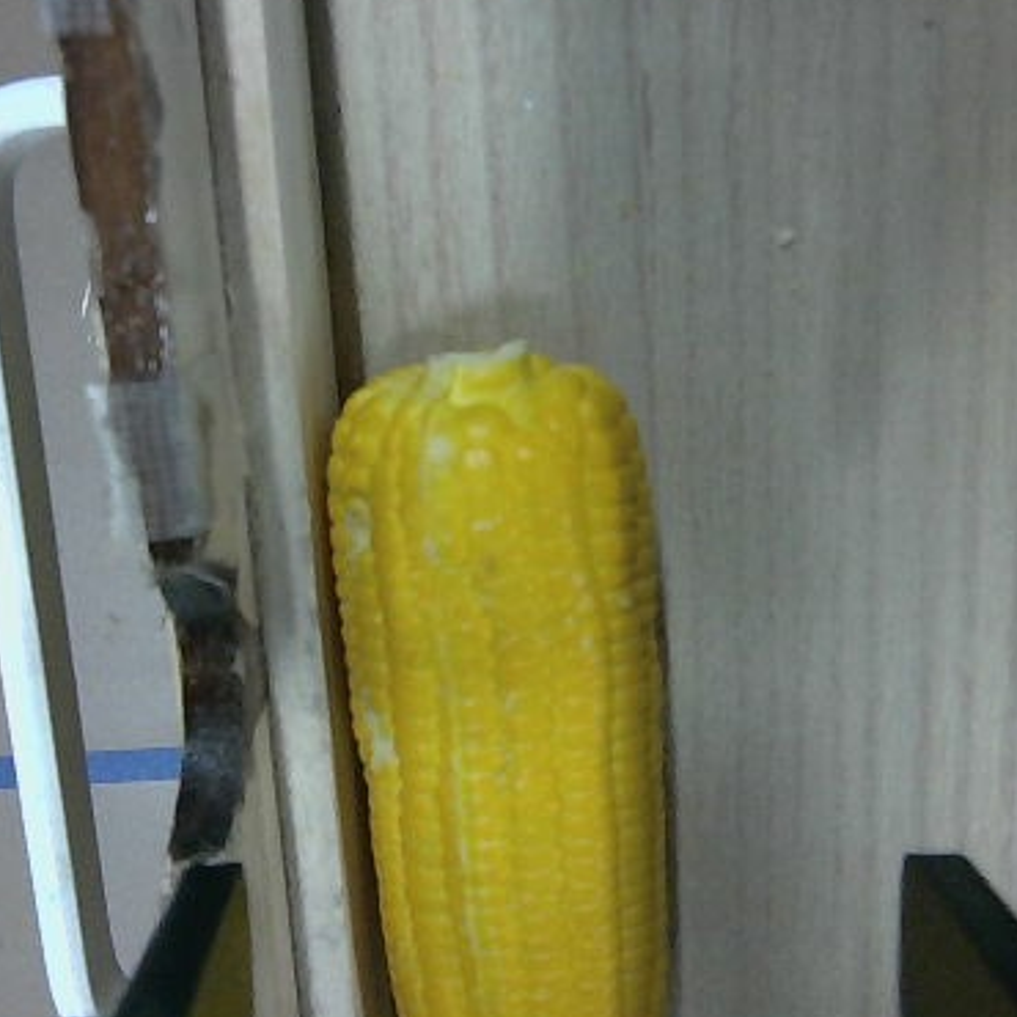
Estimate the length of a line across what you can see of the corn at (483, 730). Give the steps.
Physical span ~ 4.9 cm
Opposite edges: (358, 741), (662, 716)
Span in the image = sqrt((662 - 358)**2 + (741 - 716)**2) = 305 px
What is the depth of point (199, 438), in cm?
16.9
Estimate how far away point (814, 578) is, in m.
0.243
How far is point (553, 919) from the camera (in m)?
0.204
